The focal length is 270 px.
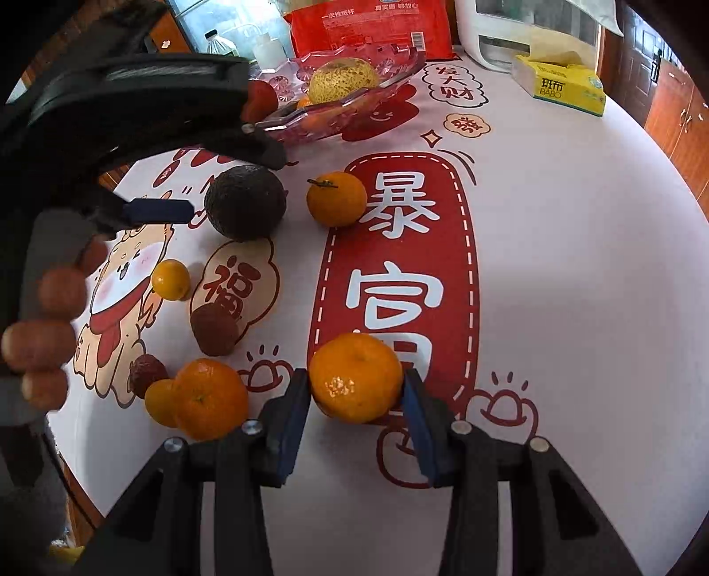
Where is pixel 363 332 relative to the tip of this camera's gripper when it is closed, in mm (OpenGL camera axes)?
(3, 22, -16)

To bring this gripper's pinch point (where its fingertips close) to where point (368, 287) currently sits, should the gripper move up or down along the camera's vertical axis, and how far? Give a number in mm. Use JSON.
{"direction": "up", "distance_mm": 47}

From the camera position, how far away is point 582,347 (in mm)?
113

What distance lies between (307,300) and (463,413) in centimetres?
10.8

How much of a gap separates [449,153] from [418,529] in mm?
262

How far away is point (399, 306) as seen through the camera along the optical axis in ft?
0.482

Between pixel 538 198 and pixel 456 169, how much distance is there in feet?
0.227

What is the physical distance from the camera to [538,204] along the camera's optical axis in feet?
0.515

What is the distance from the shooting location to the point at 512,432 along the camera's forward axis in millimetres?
106

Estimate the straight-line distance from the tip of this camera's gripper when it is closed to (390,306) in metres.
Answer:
0.044

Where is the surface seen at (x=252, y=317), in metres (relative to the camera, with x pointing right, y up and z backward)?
(-0.065, -0.008, -0.164)

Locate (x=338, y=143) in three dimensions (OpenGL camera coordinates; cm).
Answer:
(-1.6, 15.6, -22.9)

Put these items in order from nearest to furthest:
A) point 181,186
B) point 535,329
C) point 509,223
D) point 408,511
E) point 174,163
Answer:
point 408,511 → point 535,329 → point 509,223 → point 181,186 → point 174,163

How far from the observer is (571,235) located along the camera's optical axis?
141mm

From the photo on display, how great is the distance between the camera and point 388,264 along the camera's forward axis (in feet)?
0.523

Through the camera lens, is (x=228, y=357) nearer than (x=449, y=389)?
No

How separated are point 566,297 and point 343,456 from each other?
0.154 m

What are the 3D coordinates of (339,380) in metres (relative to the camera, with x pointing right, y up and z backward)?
(-0.006, -0.031, -0.107)

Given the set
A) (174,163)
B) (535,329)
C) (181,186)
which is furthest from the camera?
(174,163)

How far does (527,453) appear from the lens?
0.061m

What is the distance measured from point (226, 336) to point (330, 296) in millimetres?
67

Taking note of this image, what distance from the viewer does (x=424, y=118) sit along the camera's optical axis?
22.7cm

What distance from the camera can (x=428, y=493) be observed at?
10.3cm

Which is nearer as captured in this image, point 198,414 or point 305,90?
point 198,414

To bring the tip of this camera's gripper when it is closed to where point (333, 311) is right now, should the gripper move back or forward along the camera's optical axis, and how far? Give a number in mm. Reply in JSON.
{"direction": "forward", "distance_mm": 25}

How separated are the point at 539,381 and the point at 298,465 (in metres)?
0.133

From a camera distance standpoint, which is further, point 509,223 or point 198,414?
point 509,223
